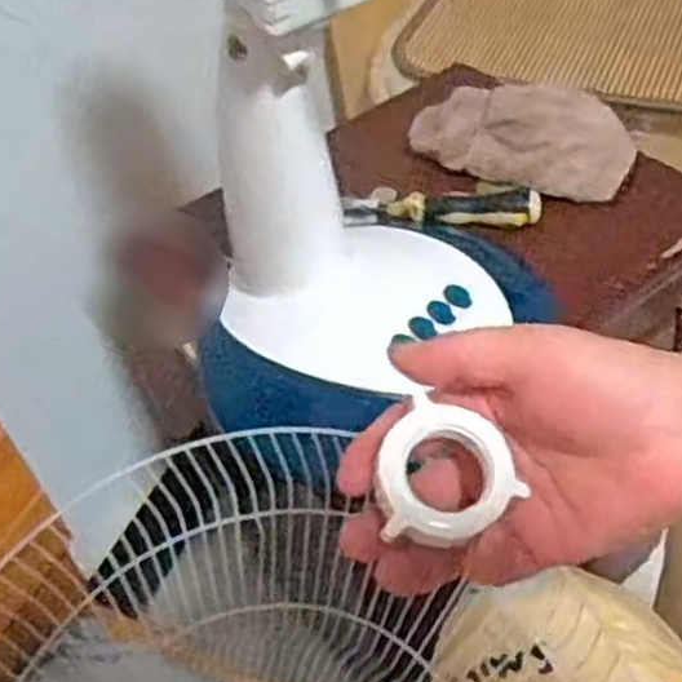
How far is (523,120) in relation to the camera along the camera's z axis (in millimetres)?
753

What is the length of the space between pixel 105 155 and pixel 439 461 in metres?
0.66

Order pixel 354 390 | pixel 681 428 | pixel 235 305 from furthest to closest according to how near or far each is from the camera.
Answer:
1. pixel 235 305
2. pixel 354 390
3. pixel 681 428

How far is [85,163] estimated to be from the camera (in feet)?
3.06

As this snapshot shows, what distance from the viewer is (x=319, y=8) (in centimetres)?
48.5

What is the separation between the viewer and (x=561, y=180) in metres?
0.73

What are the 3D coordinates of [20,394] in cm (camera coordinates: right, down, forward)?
(-31.7, 5.3, 97.3)

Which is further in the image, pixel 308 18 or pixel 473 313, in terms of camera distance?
pixel 473 313

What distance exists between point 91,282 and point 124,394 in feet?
0.41

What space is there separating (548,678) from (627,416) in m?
0.18

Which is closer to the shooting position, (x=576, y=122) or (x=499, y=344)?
(x=499, y=344)

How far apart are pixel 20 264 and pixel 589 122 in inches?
21.68

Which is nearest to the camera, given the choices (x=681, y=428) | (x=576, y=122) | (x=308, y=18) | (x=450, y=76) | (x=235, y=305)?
(x=681, y=428)

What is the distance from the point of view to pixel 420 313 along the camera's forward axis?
62.2 cm

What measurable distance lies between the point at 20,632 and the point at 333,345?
0.812 feet

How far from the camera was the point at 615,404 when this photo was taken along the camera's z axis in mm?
328

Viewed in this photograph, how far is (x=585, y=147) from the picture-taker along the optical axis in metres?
0.73

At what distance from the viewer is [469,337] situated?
1.131 feet

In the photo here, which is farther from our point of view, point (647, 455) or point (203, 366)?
point (203, 366)

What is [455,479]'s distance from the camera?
37.3 centimetres

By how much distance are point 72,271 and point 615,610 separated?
65.7 centimetres

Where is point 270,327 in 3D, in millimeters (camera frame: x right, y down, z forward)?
(-46, -9, 642)

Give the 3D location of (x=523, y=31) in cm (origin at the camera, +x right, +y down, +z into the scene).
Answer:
(22.4, -37.9, 117.1)
